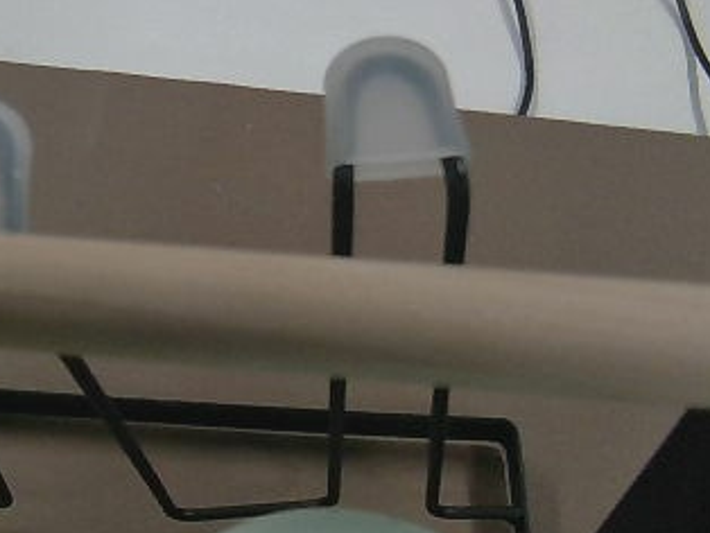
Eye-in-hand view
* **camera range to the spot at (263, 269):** 11.7 cm
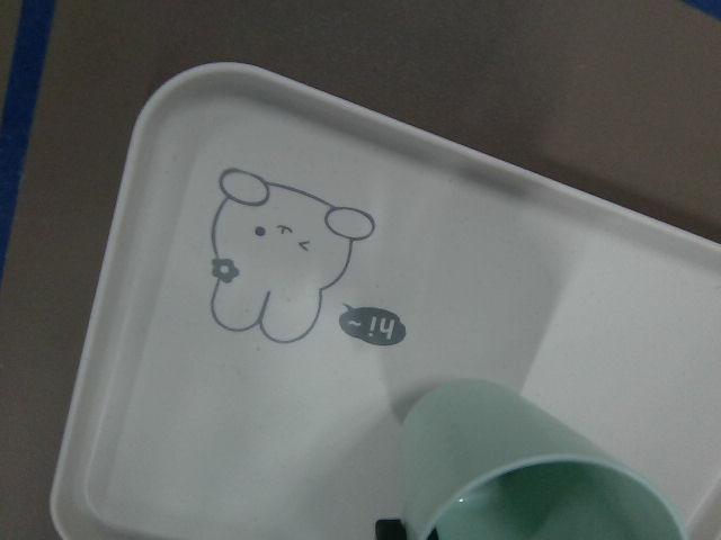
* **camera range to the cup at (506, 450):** 15.8 cm
